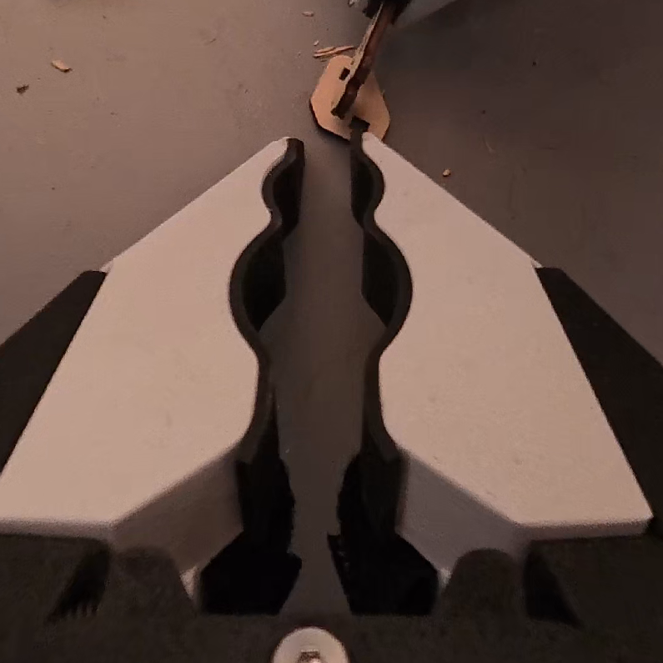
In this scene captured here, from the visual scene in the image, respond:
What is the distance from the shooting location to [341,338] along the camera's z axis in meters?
0.16

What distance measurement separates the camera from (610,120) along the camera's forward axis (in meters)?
0.17

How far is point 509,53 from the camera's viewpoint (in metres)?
0.16

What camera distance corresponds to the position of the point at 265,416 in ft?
0.26

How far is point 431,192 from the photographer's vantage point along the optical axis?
0.360ft

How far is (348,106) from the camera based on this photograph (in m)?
0.15

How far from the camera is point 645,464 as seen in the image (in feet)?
0.24

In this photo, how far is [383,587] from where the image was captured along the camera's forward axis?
162 mm

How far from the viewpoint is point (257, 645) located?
5.7 centimetres
